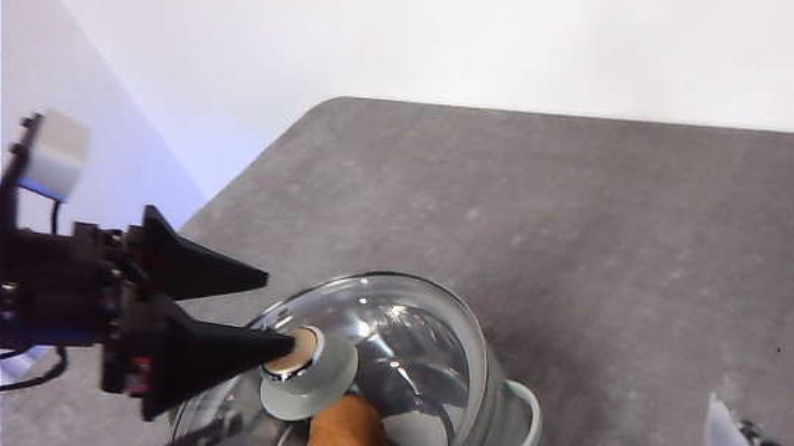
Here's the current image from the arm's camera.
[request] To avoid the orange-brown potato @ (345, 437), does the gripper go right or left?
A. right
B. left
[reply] A
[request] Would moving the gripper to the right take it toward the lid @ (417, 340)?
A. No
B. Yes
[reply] A
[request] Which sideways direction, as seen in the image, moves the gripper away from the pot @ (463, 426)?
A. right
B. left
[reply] A
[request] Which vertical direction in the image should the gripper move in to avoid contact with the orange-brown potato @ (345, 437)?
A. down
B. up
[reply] B
